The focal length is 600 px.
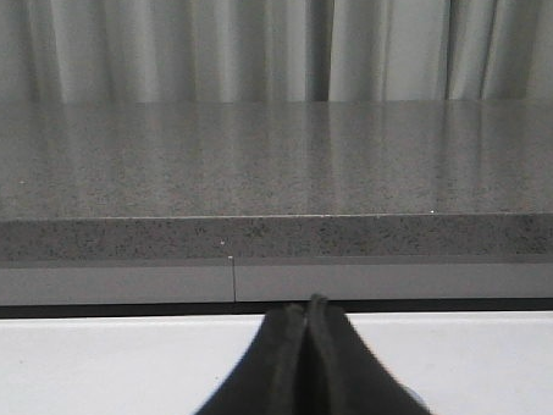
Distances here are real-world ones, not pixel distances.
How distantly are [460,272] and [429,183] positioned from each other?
0.340 feet

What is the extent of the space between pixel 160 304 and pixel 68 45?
0.693 meters

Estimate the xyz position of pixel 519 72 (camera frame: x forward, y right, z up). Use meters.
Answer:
(1.107, 0.451, 0.250)

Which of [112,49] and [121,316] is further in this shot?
[112,49]

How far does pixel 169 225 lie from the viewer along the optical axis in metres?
0.506

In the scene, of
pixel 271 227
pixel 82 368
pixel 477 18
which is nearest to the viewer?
pixel 82 368

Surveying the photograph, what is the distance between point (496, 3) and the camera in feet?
3.431

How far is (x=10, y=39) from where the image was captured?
1087mm

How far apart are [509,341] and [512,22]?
754mm

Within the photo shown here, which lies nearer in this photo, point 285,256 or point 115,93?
point 285,256

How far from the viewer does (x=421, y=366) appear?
45.8 cm

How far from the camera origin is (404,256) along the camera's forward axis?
515 millimetres

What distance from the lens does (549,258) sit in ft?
1.681

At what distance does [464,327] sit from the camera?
0.512 metres

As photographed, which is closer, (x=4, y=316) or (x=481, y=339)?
(x=481, y=339)

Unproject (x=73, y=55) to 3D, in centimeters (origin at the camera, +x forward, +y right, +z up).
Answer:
(107.9, -35.3, 26.6)

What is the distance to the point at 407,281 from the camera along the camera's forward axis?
1.728 feet

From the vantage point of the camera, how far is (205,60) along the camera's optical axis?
1106mm

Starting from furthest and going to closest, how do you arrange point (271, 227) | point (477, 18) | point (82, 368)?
point (477, 18) → point (271, 227) → point (82, 368)

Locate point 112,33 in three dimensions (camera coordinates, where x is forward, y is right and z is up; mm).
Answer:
(1091, -290, 309)

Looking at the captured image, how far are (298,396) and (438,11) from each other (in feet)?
3.456

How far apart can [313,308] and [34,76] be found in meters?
1.131

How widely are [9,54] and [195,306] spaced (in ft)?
2.521
